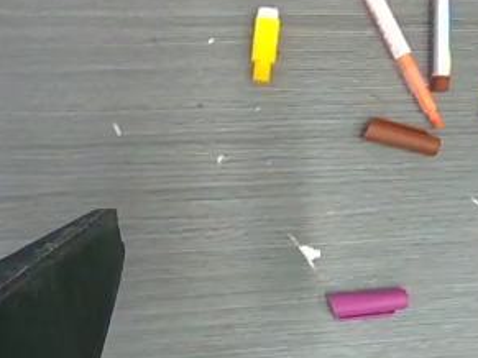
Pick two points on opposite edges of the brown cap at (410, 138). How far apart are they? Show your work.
True span: about 4.4 cm
Edge pixels: (363, 126), (441, 146)
Span in pixels = sqrt((441 - 363)^2 + (146 - 126)^2) = 81 px
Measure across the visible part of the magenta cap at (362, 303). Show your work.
True span: about 4.2 cm
Edge pixels: (329, 307), (408, 299)
Span in pixels = sqrt((408 - 329)^2 + (307 - 299)^2) = 79 px
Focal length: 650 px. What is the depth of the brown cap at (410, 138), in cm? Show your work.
Depth = focal length * true span / span in pixels = 650 * 4.4 / 81 = 35.3 cm
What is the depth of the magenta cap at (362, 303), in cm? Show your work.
Depth = focal length * true span / span in pixels = 650 * 4.2 / 79 = 34.6 cm
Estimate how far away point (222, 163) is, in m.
0.345
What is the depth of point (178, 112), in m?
0.346
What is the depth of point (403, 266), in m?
0.350
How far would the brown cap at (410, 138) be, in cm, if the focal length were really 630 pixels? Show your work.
Depth = focal length * true span / span in pixels = 630 * 4.4 / 81 = 34.2 cm
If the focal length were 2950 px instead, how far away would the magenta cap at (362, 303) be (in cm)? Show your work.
Depth = focal length * true span / span in pixels = 2950 * 4.2 / 79 = 156.8 cm
